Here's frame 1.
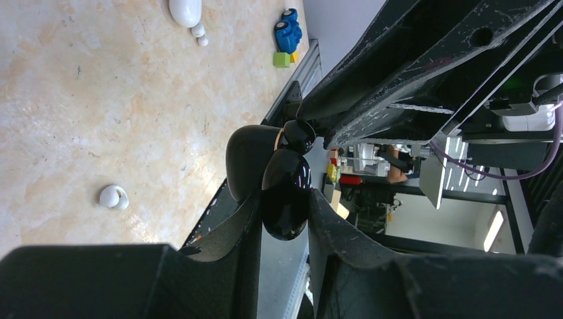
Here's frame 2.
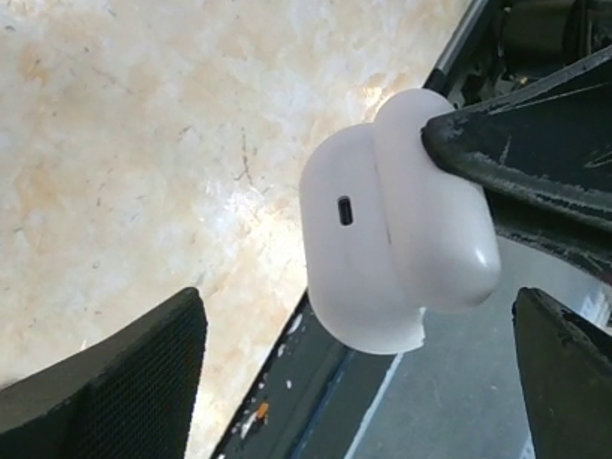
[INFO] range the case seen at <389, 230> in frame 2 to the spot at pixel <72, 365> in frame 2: 76 millimetres
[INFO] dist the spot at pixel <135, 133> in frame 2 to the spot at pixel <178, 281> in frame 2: 79 millimetres
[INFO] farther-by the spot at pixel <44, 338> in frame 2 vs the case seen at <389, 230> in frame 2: 137 millimetres
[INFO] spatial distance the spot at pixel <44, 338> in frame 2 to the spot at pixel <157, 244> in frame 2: 65 millimetres
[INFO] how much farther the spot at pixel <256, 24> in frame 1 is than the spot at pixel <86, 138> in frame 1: 256 millimetres
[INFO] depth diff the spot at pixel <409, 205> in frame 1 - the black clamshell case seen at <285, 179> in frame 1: 5756 millimetres
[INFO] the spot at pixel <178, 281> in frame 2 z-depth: 333 millimetres
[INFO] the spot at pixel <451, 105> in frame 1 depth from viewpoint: 157 millimetres
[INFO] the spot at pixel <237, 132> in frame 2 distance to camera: 339 millimetres
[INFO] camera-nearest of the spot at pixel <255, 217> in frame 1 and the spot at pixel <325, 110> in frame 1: the spot at pixel <255, 217> in frame 1
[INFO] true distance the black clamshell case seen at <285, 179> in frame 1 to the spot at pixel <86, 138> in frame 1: 211 millimetres
